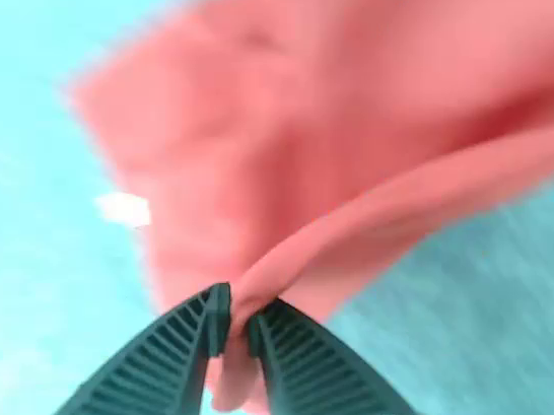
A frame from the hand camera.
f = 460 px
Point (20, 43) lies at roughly 28.8 centimetres from the camera.
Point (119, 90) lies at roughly 27.7 centimetres from the camera.
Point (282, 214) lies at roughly 23.3 centimetres from the camera.
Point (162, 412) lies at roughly 8.4 centimetres from the camera.
